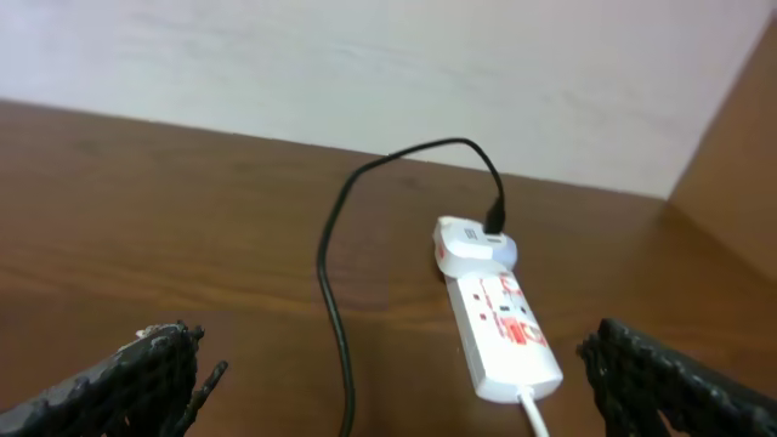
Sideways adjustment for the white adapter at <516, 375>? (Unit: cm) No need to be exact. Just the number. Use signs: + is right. 9
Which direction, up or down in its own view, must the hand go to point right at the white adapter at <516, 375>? down
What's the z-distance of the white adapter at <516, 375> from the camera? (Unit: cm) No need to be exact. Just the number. 28
